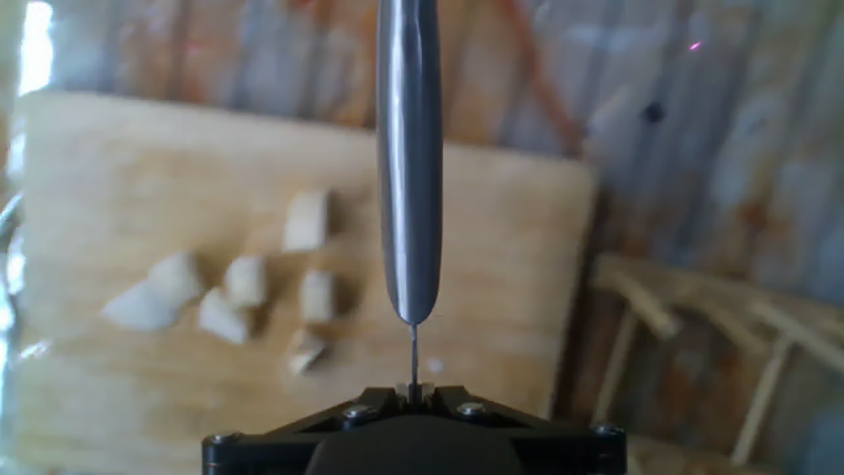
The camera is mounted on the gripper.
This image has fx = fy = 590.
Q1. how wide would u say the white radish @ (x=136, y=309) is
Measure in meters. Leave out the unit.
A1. 0.030

